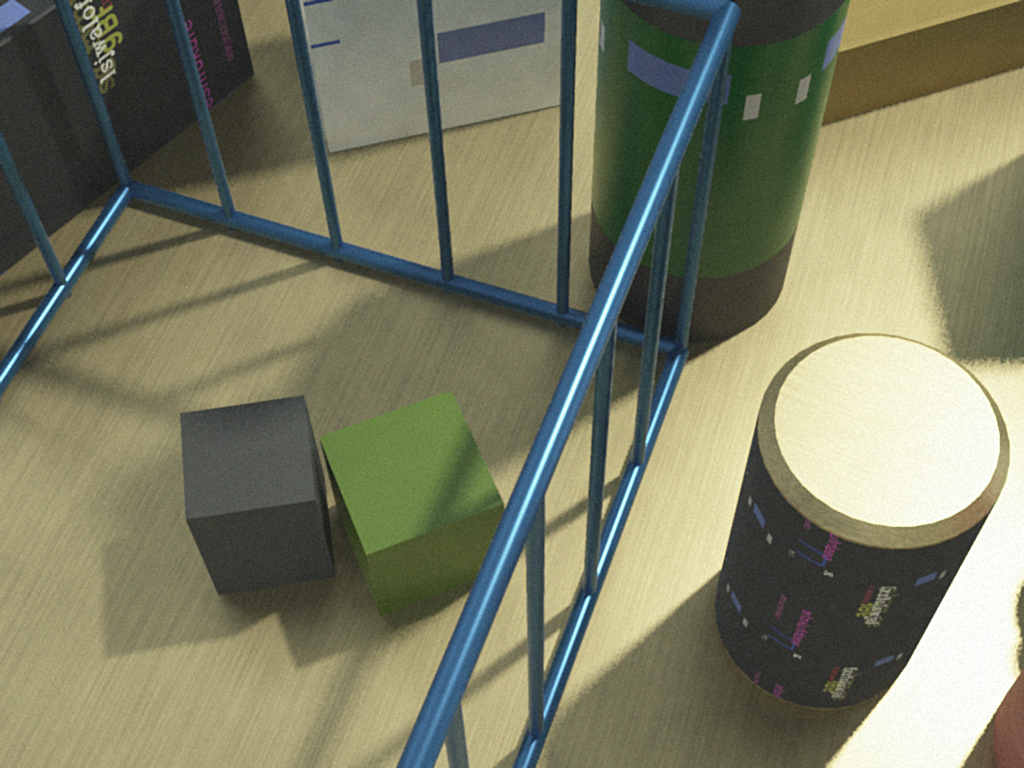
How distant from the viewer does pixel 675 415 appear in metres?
0.532

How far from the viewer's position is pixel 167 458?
0.526 meters

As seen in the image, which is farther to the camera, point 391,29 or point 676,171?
point 391,29

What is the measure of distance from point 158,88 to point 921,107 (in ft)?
1.019

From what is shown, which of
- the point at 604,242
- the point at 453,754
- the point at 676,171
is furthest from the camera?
the point at 604,242

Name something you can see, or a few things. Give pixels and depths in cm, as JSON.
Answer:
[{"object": "block", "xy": [256, 495], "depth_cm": 45.5}]

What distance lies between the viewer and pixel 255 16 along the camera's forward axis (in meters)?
0.647

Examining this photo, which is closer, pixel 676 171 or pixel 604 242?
pixel 676 171

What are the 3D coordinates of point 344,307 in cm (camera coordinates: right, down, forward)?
(-6.4, -2.9, 56.1)

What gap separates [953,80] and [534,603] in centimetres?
34.9

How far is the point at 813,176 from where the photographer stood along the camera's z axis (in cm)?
59.2

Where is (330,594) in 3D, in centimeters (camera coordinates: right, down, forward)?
(-6.1, 7.1, 49.6)

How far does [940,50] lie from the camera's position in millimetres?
595

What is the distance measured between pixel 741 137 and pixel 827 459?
0.121m

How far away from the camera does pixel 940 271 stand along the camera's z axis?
0.566m

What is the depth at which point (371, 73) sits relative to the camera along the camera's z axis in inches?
22.51

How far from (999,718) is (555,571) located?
149 millimetres

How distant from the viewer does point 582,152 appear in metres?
0.601
